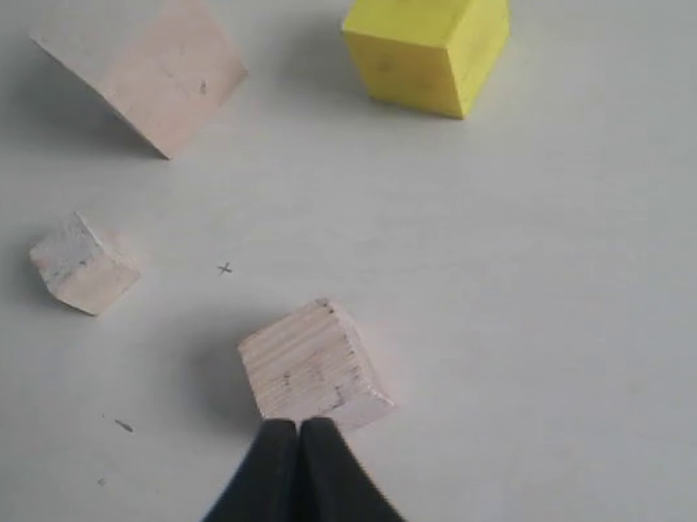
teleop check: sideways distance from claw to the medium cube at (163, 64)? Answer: 73 mm left
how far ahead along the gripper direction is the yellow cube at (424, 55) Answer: About 236 mm
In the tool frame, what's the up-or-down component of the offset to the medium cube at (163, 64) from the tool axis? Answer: 64 mm up
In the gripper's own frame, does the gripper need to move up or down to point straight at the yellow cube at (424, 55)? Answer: Up
